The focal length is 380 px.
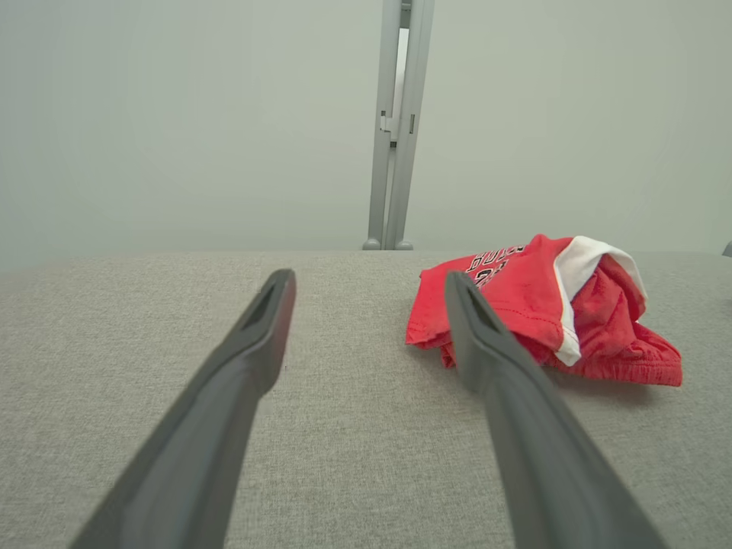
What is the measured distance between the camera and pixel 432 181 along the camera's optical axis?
76.6cm

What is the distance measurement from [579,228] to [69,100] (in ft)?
3.467

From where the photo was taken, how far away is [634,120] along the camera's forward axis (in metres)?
0.765

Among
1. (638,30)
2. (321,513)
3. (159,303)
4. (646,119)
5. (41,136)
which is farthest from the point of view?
(646,119)

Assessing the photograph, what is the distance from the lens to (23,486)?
19.8 centimetres

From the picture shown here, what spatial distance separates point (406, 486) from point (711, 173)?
1.074 meters

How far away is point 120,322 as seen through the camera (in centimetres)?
31.9

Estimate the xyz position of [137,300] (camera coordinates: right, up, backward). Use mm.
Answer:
(-218, -25, -349)

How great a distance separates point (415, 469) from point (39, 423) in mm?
241

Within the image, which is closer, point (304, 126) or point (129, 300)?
point (129, 300)

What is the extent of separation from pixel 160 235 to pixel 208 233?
9.4 cm

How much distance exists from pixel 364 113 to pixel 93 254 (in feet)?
1.993

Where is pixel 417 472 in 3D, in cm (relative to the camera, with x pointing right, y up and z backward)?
(3.0, -11.7, -22.3)

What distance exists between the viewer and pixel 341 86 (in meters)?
0.661

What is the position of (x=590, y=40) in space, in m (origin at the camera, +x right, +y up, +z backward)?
(0.419, 0.436, -0.675)

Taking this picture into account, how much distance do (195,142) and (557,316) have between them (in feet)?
2.197

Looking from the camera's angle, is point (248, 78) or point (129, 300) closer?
point (129, 300)

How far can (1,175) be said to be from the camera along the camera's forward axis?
0.631 meters

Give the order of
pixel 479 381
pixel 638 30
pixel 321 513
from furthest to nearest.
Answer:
pixel 638 30
pixel 321 513
pixel 479 381

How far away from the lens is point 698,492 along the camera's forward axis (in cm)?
22.5

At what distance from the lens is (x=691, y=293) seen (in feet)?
1.434

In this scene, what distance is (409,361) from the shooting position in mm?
299

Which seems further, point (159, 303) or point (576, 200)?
point (576, 200)
